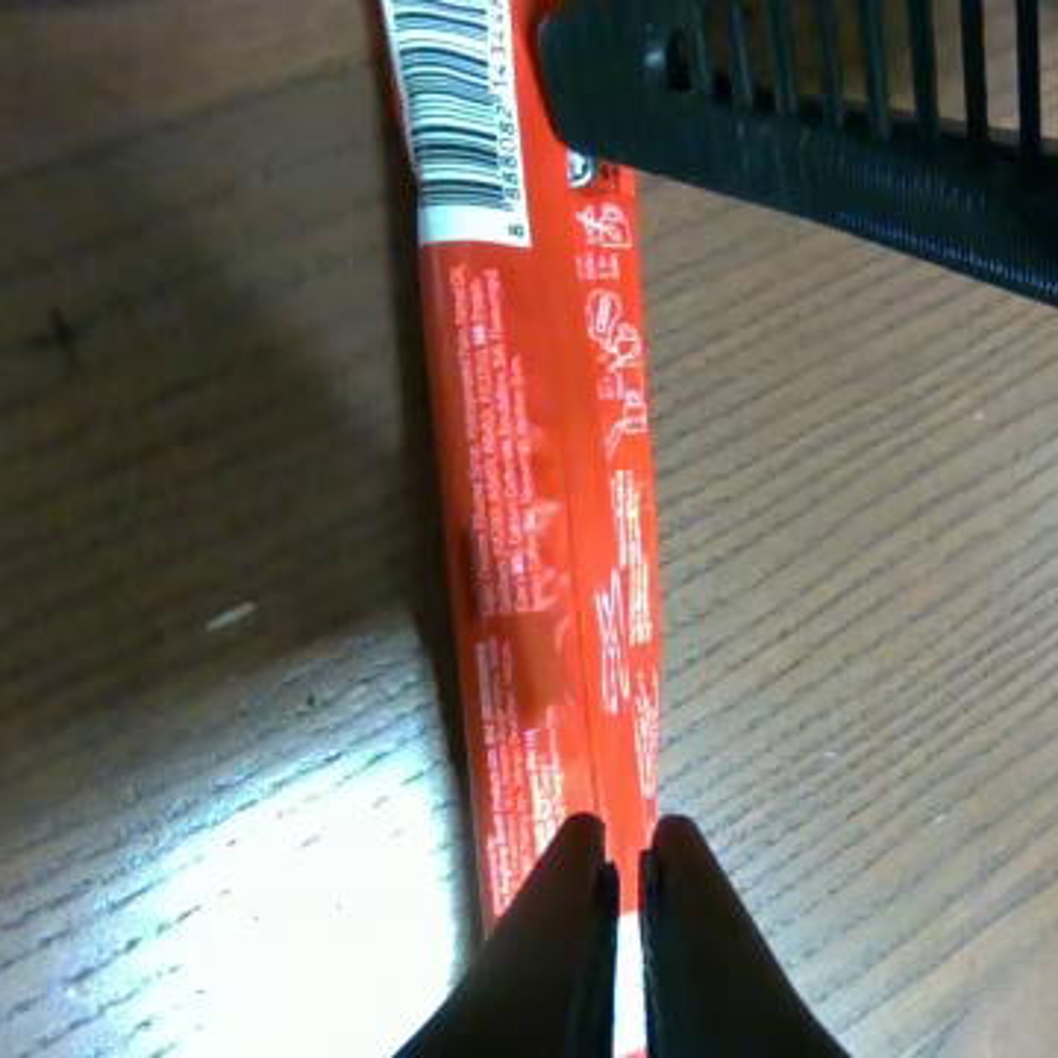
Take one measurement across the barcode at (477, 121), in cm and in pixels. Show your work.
True size ≈ 1.3 cm
Endpoints: (410, 127), (519, 118)
Size in pixels = √((519 - 410)² + (127 - 118)²) = 109 px
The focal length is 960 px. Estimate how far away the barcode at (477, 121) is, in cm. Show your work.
Depth = focal length · true size / size in pixels = 960 · 1.3 / 109 = 11.4 cm
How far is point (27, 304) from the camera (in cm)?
9.9
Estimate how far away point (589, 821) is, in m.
0.09
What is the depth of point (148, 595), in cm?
10.7
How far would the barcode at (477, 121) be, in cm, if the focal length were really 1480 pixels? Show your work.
Depth = focal length · true size / size in pixels = 1480 · 1.3 / 109 = 17.7 cm
